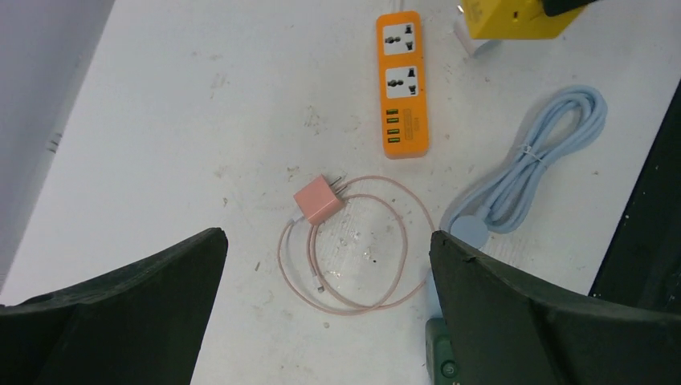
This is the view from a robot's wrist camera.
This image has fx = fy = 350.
[request] Looking at the image, does the power strip at [398, 26] sit to the right of the end effector?
[reply] yes
[request] If the hand keeps moving straight where it points, how far until the fingertips are level with the power strip at [398, 26]?
[reply] about 307 millimeters
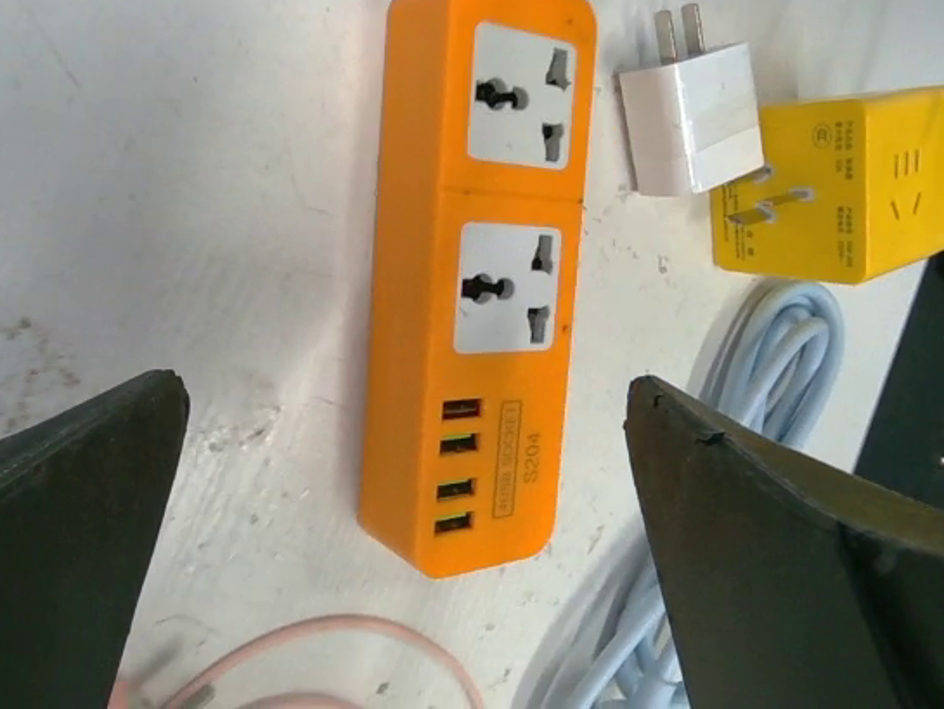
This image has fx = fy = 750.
[request] Looking at the image, does the power strip at [491, 32] sit to the right of the end effector?
[reply] yes
[request] If the hand keeps moving straight where it points, how far until the fingertips are level with the power strip at [491, 32]?
[reply] about 85 millimeters
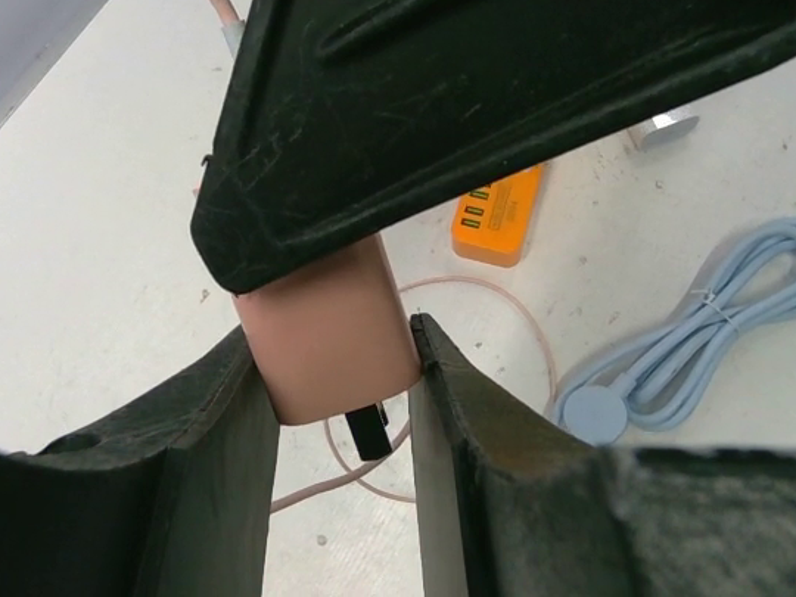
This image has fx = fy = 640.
[request] Looking at the image, does the orange USB charger sit to the right of the end effector?
[reply] yes
[request] If the hand keeps moving straight where it points, how far until the fingertips are level with the orange USB charger?
[reply] about 220 millimeters
